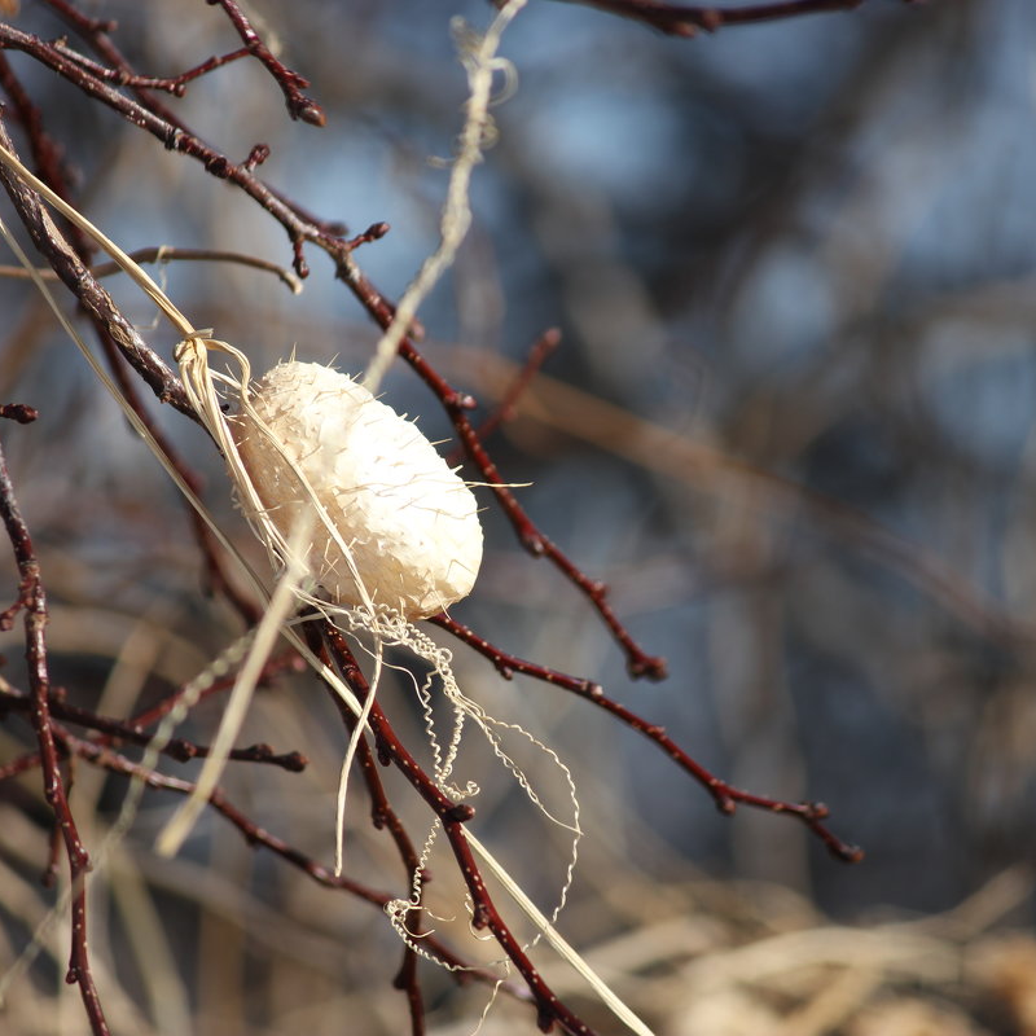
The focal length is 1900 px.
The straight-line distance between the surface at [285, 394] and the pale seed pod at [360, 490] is 19 mm.
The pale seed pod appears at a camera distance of 266 mm.
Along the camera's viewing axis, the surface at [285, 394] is 272 mm out.
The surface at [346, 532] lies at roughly 266 mm from the camera.
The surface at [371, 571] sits 266 mm from the camera.
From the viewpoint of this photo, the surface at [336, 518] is 266 mm away.
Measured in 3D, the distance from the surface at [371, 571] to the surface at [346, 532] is 6 mm.
